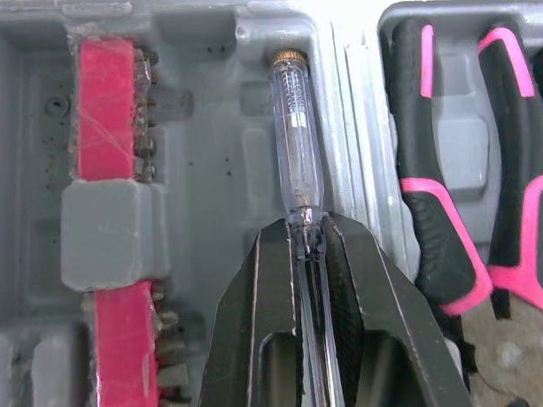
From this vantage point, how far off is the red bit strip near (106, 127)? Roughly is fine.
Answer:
10 cm
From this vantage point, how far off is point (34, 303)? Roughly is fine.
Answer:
10 cm
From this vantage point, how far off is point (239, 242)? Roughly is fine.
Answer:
11 cm
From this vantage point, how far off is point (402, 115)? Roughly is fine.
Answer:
11 cm
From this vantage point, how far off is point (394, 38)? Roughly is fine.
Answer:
11 cm
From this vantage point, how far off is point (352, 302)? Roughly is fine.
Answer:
6 cm
